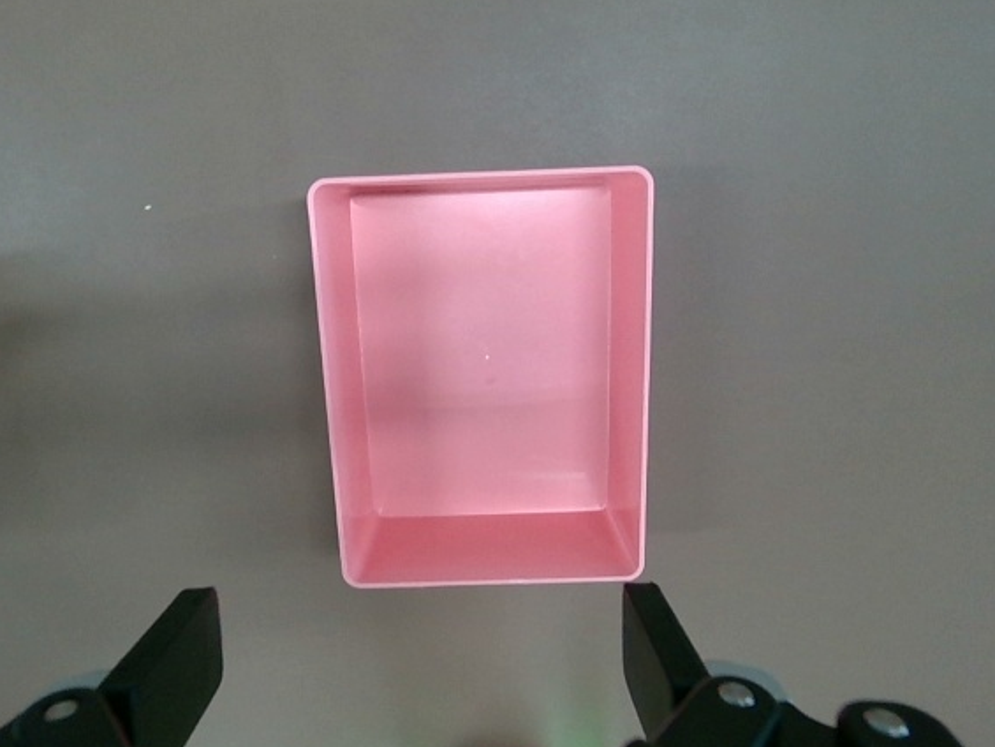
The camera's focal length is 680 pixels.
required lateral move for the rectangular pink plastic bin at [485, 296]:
Right.
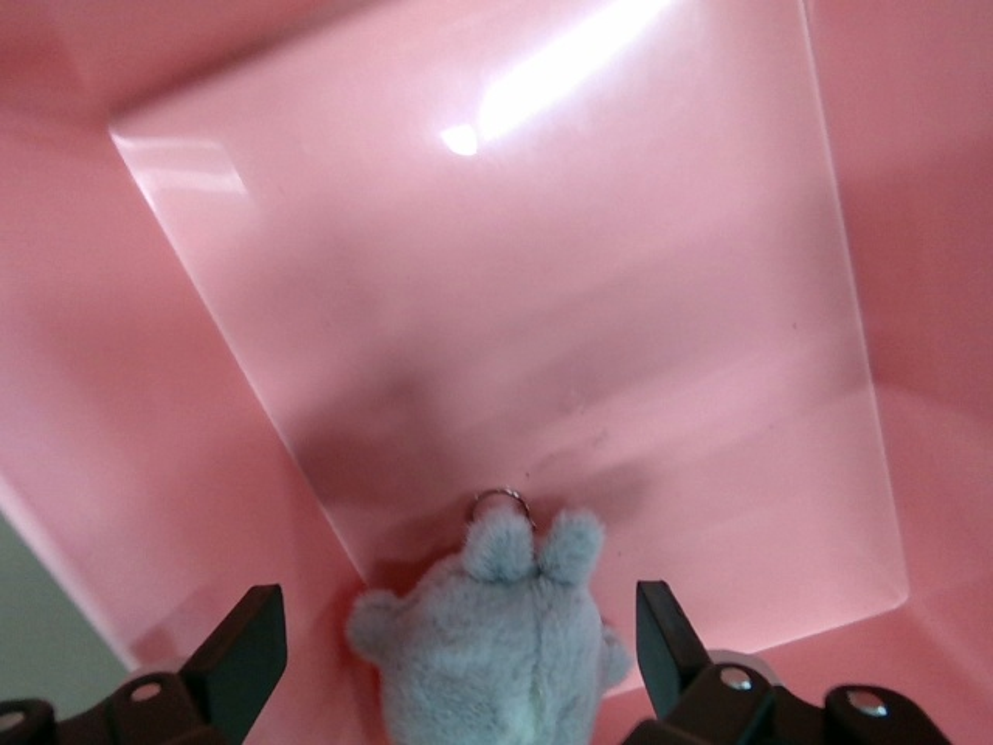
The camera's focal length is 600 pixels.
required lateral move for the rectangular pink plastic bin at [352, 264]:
Left.
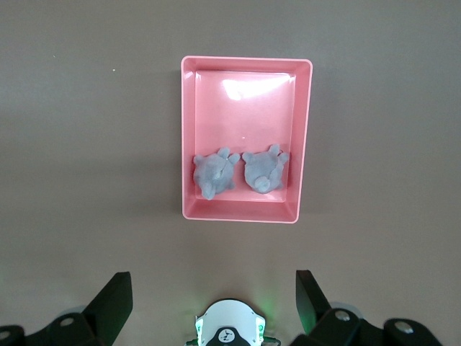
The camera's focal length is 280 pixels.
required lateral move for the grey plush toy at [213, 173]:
Left.
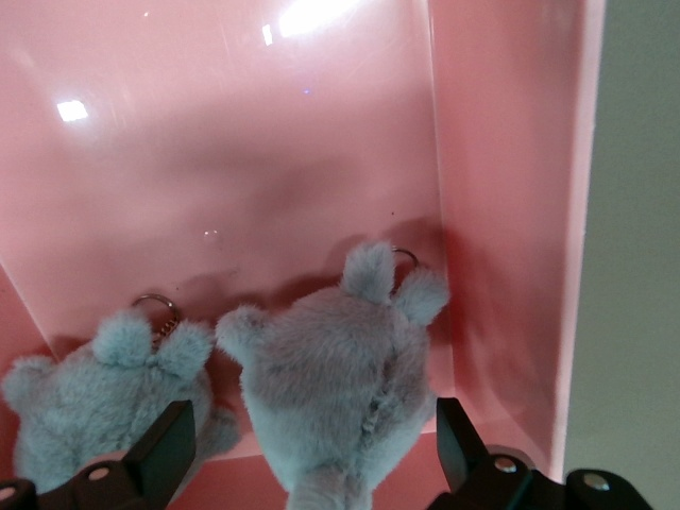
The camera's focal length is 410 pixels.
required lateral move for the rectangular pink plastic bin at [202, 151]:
Left.
